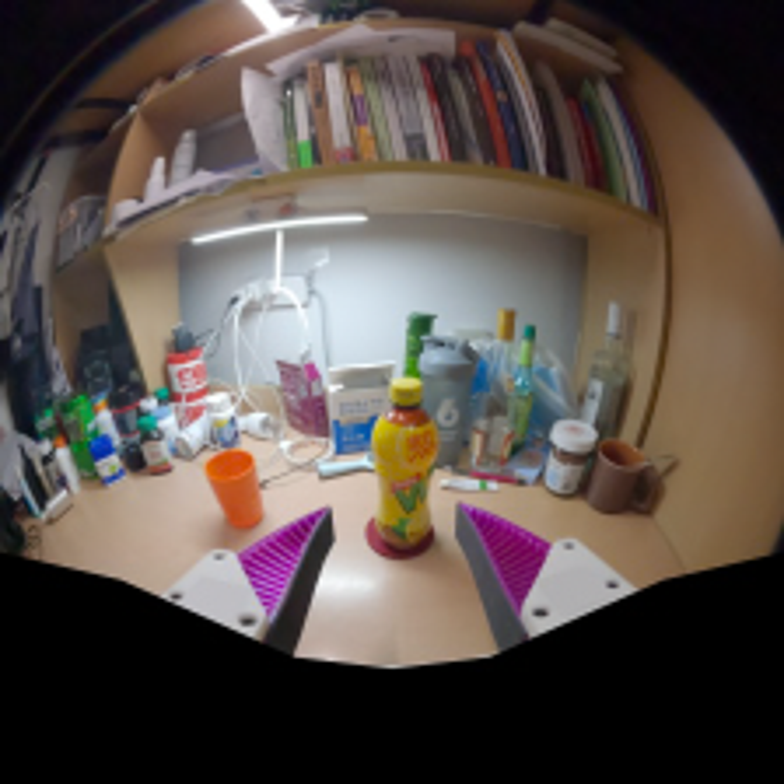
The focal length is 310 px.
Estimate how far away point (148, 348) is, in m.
0.519
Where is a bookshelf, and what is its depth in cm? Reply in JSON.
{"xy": [421, 176], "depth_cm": 31.0}
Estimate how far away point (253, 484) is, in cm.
36.2
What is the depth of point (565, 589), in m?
0.063
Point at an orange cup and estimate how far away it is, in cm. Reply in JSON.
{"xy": [239, 488], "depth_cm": 33.9}
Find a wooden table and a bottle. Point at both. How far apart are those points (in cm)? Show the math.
Wooden table: at (159, 551), depth ≈ 27.9 cm
Bottle: at (407, 470), depth ≈ 29.2 cm
Offset in the image plane ≈ 37.2 cm
Depth offset = 29.2 - 27.9 = 1.3 cm
Total distance = √(offset in the image plane² + depth offset²) = √(37.2² + 1.3²) = 37.2 cm
